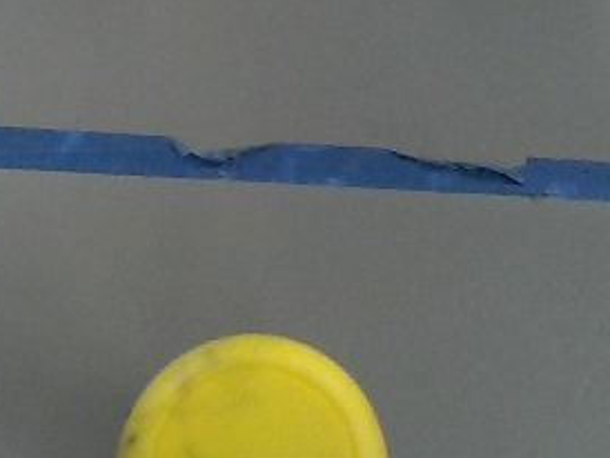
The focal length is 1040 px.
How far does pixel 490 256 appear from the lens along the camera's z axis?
9.33 inches

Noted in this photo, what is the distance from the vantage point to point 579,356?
233 mm

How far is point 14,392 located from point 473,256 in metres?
0.10

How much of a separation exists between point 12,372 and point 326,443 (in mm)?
97

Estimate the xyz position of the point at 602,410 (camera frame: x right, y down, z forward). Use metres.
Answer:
(0.065, 0.040, 0.231)

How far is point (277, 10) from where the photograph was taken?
248 mm

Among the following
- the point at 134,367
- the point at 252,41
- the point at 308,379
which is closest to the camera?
the point at 308,379

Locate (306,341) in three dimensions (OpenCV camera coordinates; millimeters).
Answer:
(0, 25, 228)

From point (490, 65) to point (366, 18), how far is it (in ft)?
0.11

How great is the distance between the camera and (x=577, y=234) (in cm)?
24.0

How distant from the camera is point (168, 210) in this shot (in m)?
0.23

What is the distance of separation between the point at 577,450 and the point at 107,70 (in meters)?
0.14

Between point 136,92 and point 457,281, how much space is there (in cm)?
8.5

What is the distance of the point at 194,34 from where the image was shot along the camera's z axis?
24.4 cm

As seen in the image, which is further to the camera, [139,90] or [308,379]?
[139,90]

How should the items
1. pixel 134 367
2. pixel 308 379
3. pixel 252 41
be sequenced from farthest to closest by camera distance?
pixel 252 41, pixel 134 367, pixel 308 379

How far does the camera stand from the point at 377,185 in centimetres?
23.9

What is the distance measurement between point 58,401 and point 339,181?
7.8cm

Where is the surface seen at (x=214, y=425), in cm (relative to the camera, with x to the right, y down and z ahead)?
(-1.3, 2.8, 14.8)

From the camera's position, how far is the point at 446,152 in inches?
9.55

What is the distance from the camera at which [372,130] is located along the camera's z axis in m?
0.24

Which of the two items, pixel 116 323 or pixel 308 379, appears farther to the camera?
pixel 116 323
